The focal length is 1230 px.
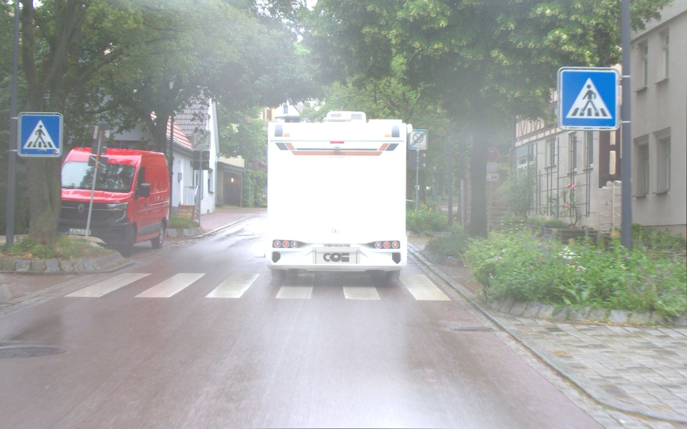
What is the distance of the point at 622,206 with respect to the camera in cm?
3419

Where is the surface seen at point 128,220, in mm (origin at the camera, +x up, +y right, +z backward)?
(-229, -4691, -27056)

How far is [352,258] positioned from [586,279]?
4.63 m

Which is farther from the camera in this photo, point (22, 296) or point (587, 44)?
point (587, 44)

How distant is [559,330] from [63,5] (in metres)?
16.2

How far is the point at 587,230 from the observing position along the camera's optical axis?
3406 cm

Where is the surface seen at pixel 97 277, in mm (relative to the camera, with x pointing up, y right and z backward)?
(-1165, -4266, -21447)

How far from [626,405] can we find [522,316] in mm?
6114

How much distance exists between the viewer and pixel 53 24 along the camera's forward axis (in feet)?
82.6

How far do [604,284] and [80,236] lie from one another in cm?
1299

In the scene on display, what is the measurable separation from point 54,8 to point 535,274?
54.1ft

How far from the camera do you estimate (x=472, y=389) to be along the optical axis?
9.72 metres

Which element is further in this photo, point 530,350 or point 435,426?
point 530,350

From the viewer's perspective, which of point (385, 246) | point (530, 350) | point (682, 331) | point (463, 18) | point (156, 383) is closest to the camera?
point (156, 383)

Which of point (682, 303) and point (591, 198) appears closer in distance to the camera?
point (682, 303)

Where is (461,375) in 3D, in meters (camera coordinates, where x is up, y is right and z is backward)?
(-1.40, 1.03, -10.45)

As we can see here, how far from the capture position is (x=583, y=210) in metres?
36.1

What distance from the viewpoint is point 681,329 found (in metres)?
13.8

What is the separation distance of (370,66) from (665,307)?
1822 cm

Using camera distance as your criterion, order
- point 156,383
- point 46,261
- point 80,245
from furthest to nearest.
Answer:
point 80,245
point 46,261
point 156,383

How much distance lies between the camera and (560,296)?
590 inches

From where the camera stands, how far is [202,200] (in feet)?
182

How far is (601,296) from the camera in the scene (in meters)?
14.5
